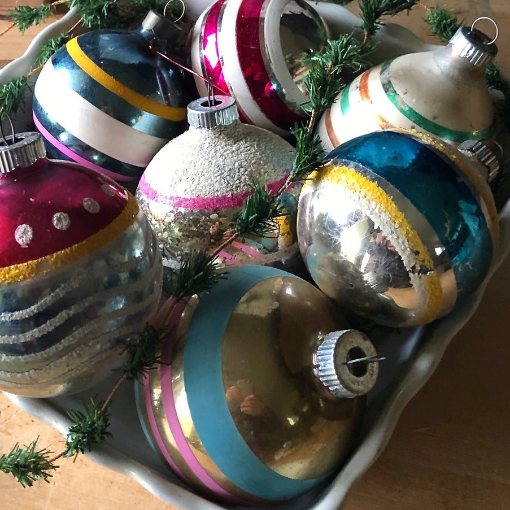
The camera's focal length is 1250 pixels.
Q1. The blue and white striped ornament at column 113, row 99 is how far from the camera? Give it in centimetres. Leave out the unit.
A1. 41.3

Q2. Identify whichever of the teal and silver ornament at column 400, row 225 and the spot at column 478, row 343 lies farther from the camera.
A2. spot at column 478, row 343

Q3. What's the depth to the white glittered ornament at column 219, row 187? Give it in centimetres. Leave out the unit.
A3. 38.1

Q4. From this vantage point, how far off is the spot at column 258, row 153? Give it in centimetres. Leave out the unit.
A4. 38.9

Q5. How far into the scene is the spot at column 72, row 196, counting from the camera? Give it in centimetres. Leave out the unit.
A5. 34.8

